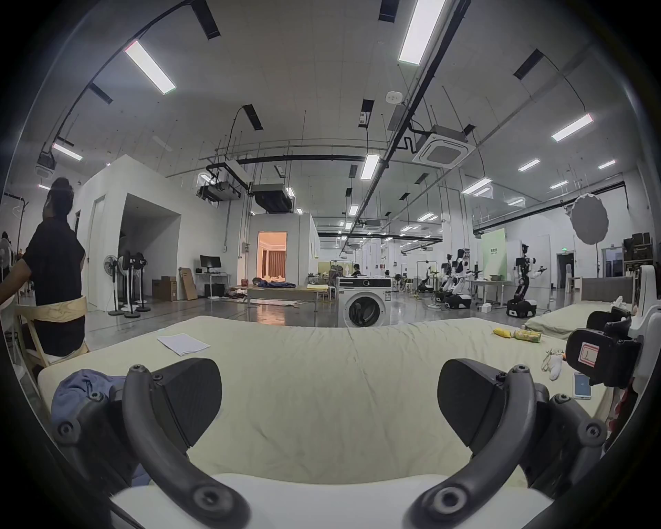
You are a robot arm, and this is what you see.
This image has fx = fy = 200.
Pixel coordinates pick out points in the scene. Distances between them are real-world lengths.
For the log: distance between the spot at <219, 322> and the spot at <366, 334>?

857 mm

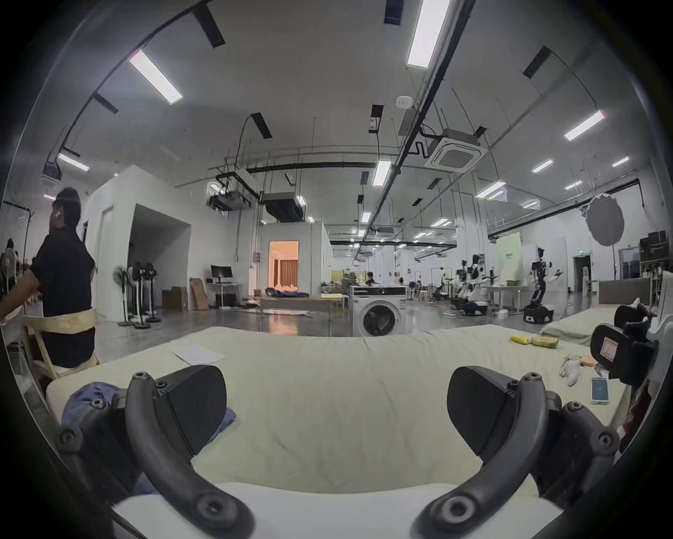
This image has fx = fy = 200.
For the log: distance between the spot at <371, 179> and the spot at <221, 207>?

6063 mm

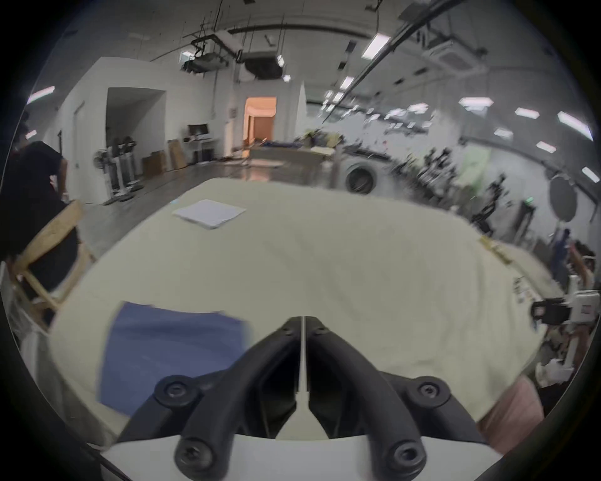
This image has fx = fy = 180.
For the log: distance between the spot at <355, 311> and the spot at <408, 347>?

129 mm

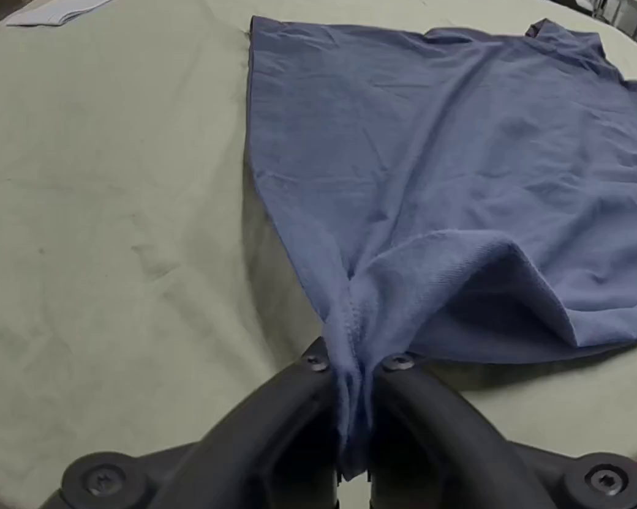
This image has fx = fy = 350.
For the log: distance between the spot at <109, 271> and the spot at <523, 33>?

708 mm

